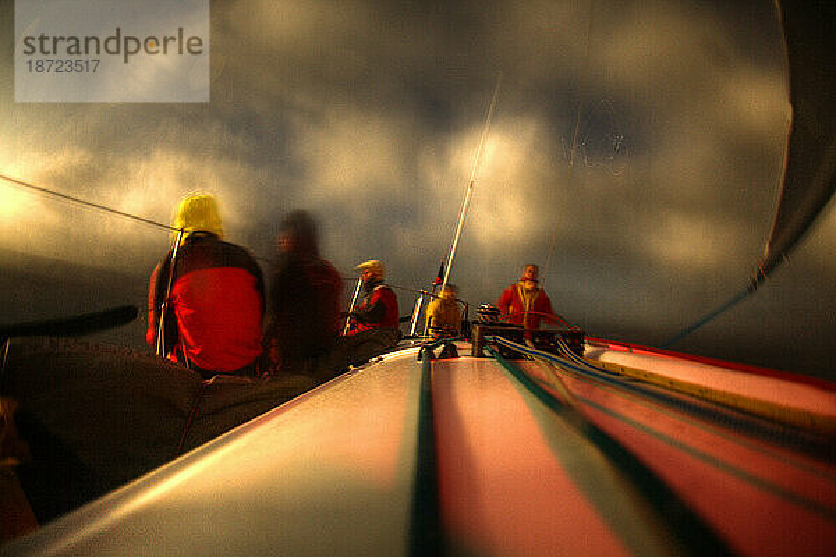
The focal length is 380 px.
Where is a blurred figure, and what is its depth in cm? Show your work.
Position in the image: (206, 297)
Opposite edges: (194, 195), (216, 372)
Apparent size = sqrt((216 - 194)^2 + (372 - 195)^2) = 178 px
True size ≈ 83.0 cm
Depth = focal length * true size / apparent size = 380 * 83.0 / 178 = 177.2 cm
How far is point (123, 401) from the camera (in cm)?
105.2
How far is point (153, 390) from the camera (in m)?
1.108
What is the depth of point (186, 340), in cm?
172.3
